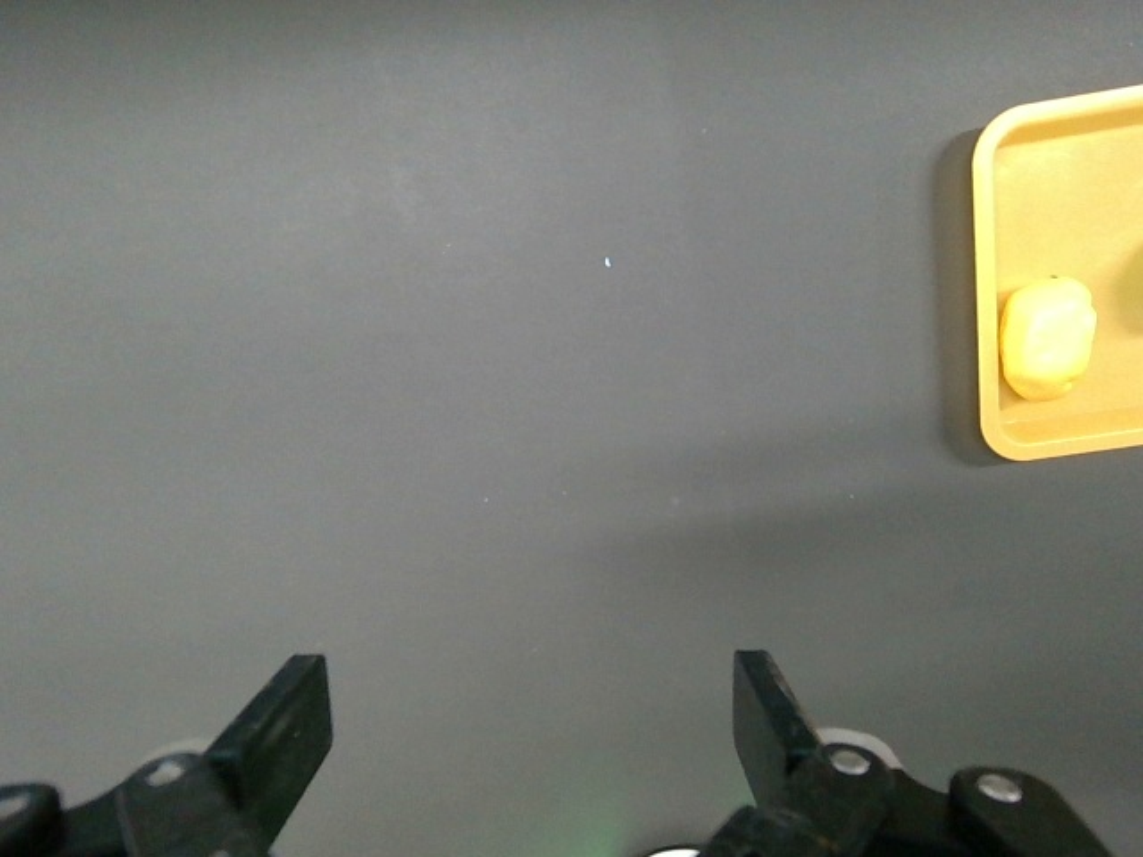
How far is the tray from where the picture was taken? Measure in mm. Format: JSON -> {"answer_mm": 520}
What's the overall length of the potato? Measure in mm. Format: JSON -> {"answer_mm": 89}
